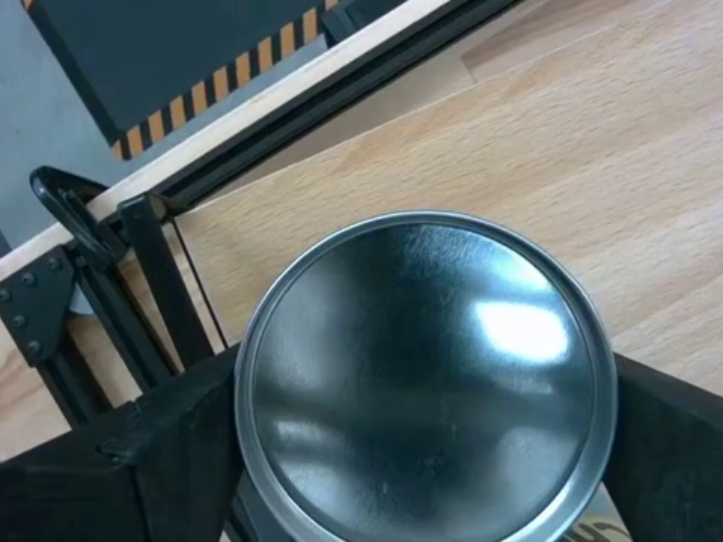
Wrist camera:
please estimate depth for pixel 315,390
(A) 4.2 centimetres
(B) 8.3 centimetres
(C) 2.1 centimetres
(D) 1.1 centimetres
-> (B) 8.3 centimetres
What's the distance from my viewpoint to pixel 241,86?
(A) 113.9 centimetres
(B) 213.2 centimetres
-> (A) 113.9 centimetres
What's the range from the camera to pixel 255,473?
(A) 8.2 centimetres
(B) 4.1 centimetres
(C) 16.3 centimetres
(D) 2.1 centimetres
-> (A) 8.2 centimetres
